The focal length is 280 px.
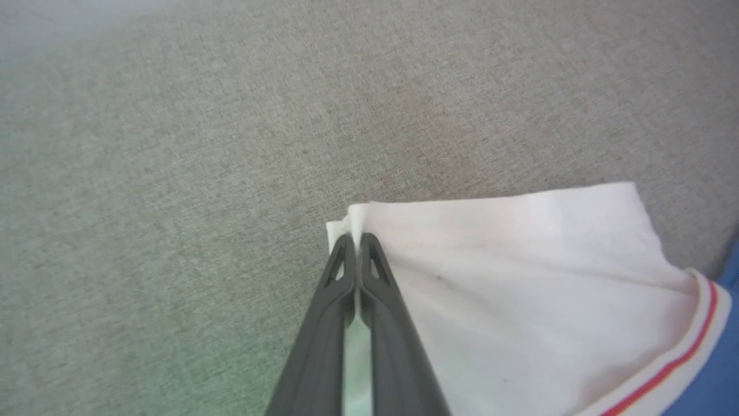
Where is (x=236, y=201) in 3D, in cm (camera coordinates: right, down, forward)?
(-5.3, 0.1, 11.4)

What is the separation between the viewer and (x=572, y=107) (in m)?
0.14

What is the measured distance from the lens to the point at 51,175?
11.5cm

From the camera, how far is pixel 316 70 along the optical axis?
0.14 m

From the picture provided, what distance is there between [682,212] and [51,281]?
270 millimetres

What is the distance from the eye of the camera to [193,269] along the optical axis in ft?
0.35

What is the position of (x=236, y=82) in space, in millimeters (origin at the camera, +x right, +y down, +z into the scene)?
(-62, -55, 133)

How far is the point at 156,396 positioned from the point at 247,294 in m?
0.04

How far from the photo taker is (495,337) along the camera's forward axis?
0.341 feet

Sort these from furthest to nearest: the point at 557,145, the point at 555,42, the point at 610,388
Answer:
the point at 555,42
the point at 557,145
the point at 610,388

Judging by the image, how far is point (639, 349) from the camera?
0.342 ft

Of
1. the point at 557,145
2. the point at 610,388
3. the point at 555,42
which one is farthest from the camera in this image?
the point at 555,42

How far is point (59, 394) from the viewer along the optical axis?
0.09 meters

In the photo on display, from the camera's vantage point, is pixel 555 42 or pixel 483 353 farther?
pixel 555 42

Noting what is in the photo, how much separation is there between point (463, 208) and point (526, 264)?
0.108 feet

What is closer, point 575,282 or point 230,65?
point 575,282

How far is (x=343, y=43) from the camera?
14.3 centimetres

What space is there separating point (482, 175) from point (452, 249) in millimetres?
36

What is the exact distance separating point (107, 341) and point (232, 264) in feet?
0.17

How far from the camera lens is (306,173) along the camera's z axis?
119 mm

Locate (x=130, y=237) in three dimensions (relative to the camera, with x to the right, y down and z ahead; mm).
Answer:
(-93, 15, 108)

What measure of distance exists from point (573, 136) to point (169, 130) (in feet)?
0.60

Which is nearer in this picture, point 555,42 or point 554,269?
point 554,269
